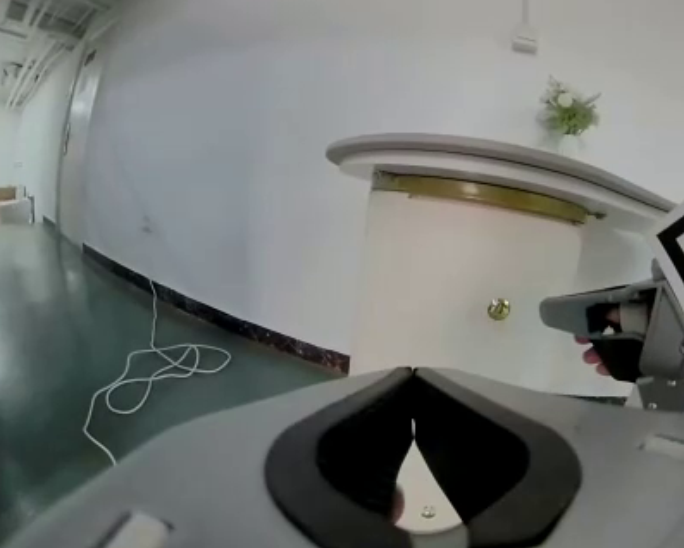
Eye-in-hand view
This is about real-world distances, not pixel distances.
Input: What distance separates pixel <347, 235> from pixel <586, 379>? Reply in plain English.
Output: The straight-line distance between pixel <347, 235> and pixel <586, 379> is 1074 mm.
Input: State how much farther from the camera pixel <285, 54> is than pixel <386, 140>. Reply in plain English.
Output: The distance from the camera to pixel <285, 54> exceeds that to pixel <386, 140> by 644 mm.
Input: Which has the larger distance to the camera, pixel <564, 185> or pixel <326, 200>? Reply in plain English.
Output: Looking at pixel <564, 185> and pixel <326, 200>, the one further back is pixel <326, 200>.
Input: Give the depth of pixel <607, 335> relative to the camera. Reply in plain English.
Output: The z-distance from the camera to pixel <607, 335> is 125 mm.
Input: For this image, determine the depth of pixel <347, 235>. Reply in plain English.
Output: Pixel <347, 235> appears at a camera distance of 930 mm.
